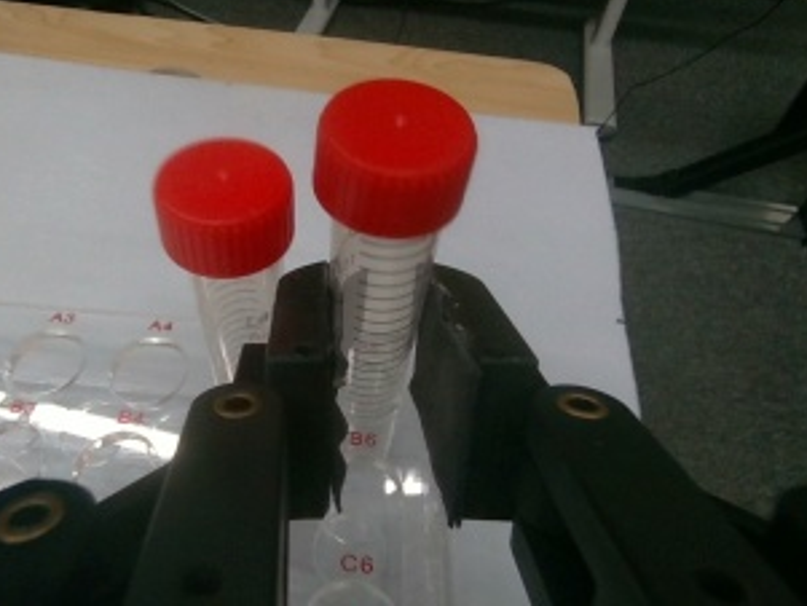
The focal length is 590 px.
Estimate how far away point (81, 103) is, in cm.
31.6
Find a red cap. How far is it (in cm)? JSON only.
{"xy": [395, 156], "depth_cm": 6.0}
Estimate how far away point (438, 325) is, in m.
0.09
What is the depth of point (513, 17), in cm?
164.2
